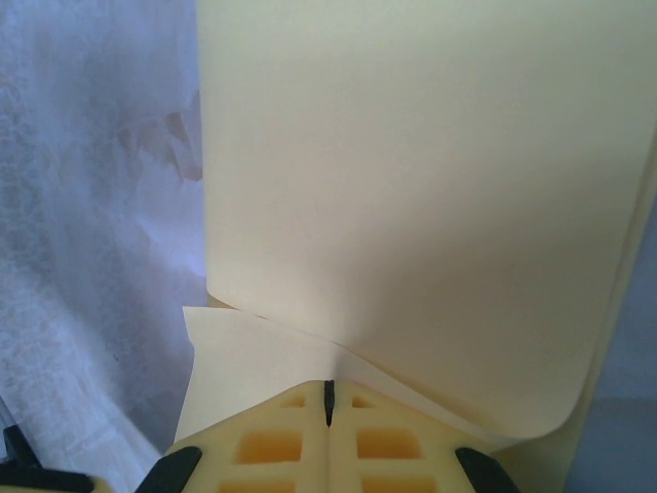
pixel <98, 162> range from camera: 17 centimeters
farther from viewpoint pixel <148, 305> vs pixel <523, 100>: Pixel <148, 305>
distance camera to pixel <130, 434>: 19 centimeters
